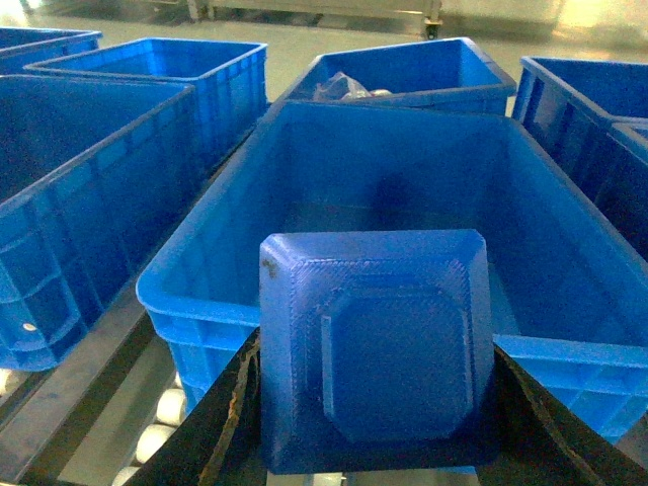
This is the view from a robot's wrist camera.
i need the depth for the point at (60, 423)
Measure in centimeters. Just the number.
31.6

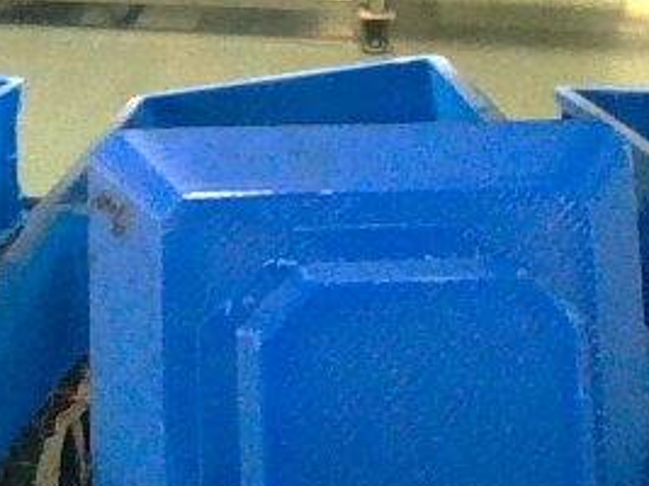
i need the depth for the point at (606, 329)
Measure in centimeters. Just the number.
7.2

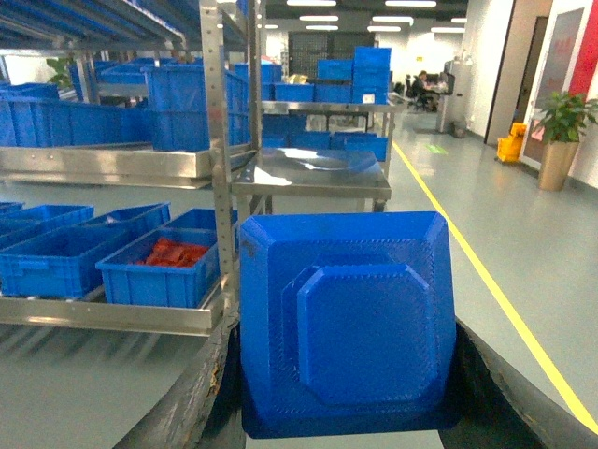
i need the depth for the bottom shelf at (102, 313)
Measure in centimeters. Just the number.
133.7

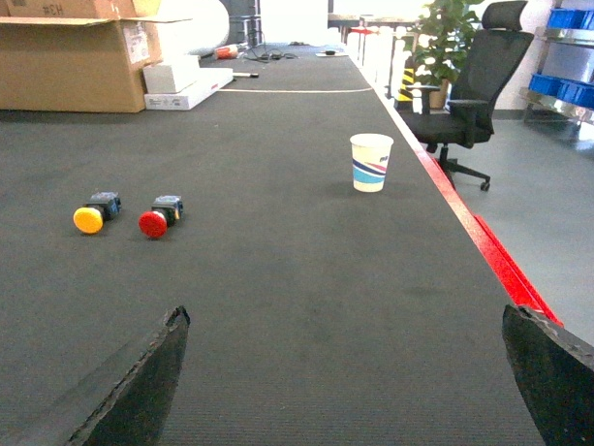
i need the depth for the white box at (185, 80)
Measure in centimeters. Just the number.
127.3

